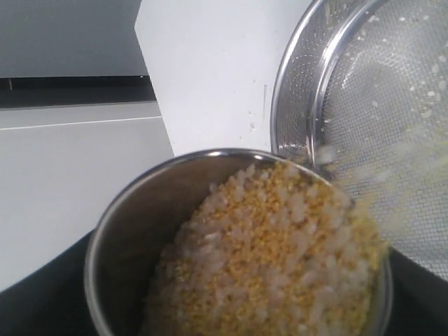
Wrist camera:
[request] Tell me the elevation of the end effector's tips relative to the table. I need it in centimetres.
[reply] I'd estimate 16 cm.
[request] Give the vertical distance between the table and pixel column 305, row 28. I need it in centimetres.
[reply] It's 5 cm up.
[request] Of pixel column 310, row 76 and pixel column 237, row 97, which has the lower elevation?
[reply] Pixel column 237, row 97 is lower.
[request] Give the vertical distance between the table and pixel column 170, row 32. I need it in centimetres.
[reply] It's 0 cm up.
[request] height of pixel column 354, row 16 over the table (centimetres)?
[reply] It's 2 cm up.
